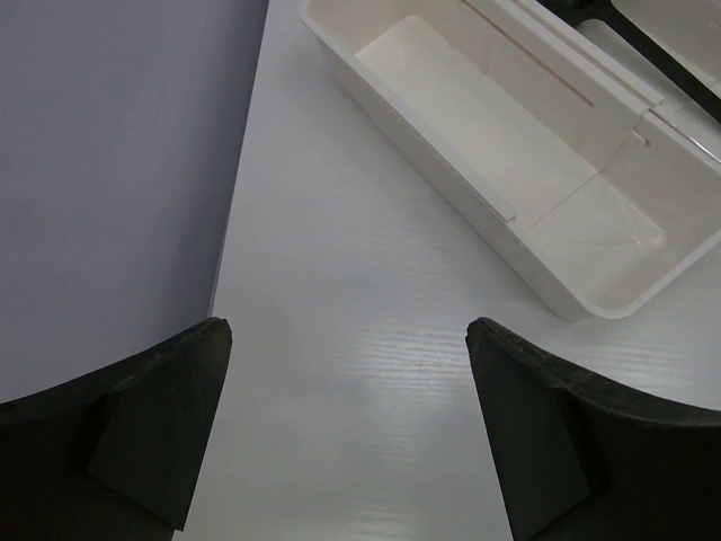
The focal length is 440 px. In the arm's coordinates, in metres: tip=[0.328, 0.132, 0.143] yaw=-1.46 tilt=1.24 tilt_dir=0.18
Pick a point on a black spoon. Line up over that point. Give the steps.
Black spoon: pixel (629, 33)
Going straight down, the gripper lands at: (394, 373)
Gap right in the picture ~ 0.162 m
Gap up in the picture ~ 0.204 m
Picture right, in the arm's axes = (cos(yaw), sin(yaw)) = (cos(-1.46), sin(-1.46)) = (0.111, -0.994)
Picture up, in the arm's axes = (-sin(yaw), cos(yaw)) = (0.994, 0.111)
Move = gap right * picture right + gap up * picture up = 0.162 * (0.111, -0.994) + 0.204 * (0.994, 0.111) = (0.221, -0.138) m
New position = tip + move = (0.328, 0.132) + (0.221, -0.138) = (0.549, -0.006) m
Distance to move = sqrt(0.221**2 + (-0.138)**2) = 0.261 m
Lined up to begin with (within 0.02 m)? 0.261 >= 0.02, so no
